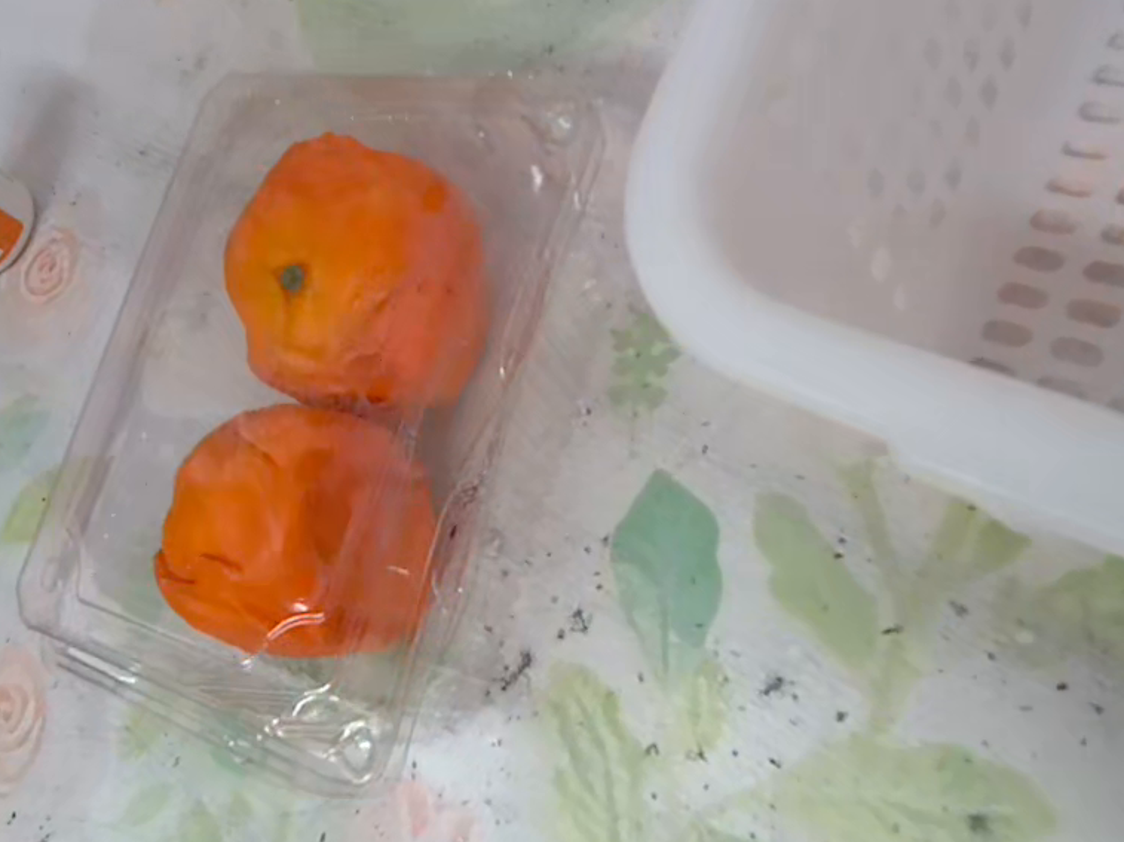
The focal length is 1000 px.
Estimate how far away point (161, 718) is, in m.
0.33
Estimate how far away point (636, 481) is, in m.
0.28
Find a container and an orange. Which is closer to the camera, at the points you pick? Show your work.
Container: at (518, 137), depth: about 32.7 cm
Orange: at (351, 242), depth: about 28.1 cm
Depths: 28.1 < 32.7
Closer to the camera: orange
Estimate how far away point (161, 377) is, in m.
0.37
